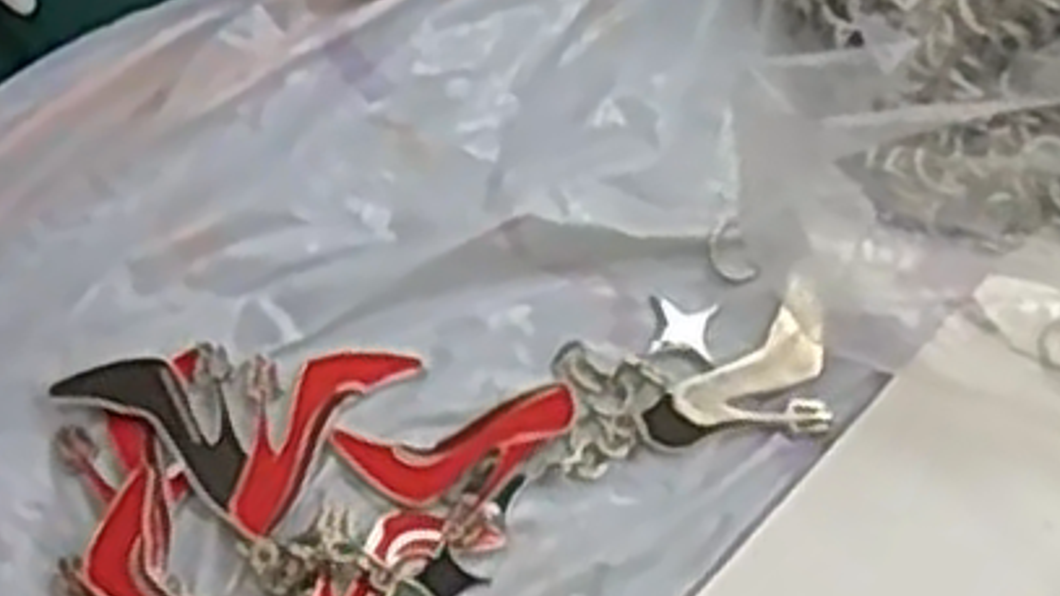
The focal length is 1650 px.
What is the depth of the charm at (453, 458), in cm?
31.7
